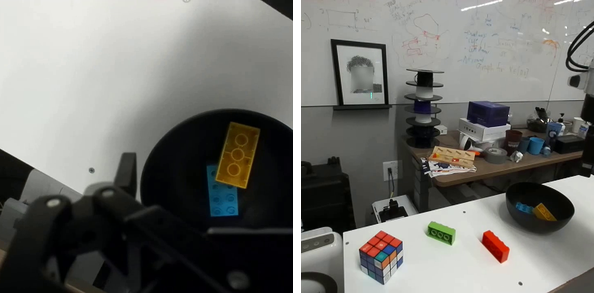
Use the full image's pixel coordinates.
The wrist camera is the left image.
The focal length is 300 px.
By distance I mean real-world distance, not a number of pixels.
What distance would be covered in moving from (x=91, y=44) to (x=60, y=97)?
7.2 cm

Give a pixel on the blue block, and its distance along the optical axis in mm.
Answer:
(223, 199), 336 mm

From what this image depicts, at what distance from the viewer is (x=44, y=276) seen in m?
0.077

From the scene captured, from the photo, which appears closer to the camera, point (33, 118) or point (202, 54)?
point (202, 54)

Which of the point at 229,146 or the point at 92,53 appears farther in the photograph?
the point at 92,53

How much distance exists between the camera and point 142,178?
29.0cm

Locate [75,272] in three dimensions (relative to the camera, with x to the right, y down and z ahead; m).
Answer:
(-0.257, 0.460, 1.098)

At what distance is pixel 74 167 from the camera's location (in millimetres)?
381

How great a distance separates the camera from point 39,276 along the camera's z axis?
0.251 ft

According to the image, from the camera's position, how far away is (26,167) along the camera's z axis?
1338 mm

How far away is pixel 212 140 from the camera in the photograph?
332 millimetres

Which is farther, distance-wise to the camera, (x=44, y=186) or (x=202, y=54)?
(x=44, y=186)

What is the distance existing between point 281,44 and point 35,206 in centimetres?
28.3

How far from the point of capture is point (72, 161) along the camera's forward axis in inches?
14.89

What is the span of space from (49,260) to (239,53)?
0.282m

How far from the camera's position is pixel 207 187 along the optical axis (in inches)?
13.94

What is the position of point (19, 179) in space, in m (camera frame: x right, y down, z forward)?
(-0.566, 0.148, 1.365)

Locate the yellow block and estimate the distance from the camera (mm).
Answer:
(237, 154), 292 mm

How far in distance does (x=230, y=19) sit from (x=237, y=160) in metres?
0.140
